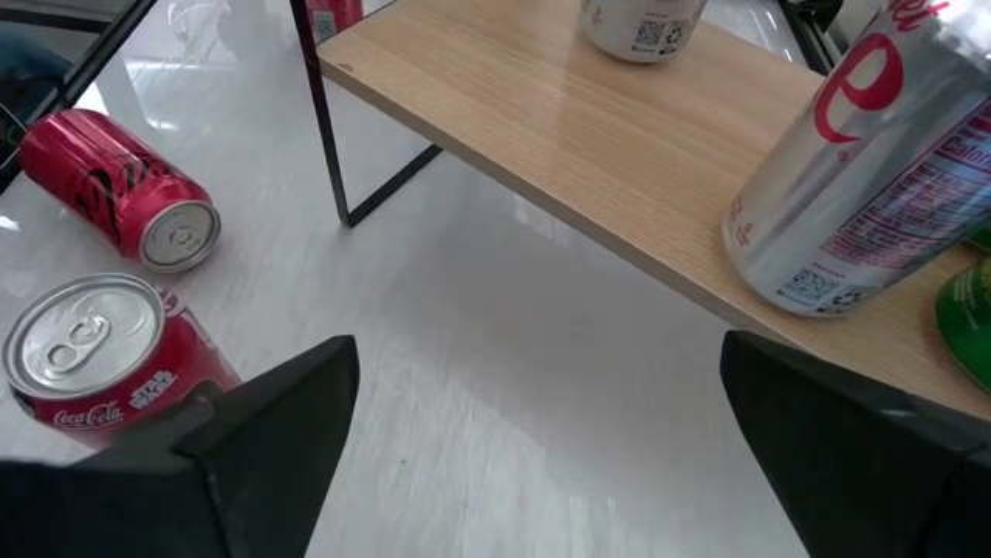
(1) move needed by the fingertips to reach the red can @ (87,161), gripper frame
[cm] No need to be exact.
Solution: 26 cm left, then 2 cm up, then 22 cm forward
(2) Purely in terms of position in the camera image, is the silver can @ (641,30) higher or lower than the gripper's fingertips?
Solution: higher
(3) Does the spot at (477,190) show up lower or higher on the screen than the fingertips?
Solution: higher
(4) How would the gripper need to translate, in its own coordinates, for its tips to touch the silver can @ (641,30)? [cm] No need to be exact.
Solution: 7 cm right, then 9 cm up, then 20 cm forward
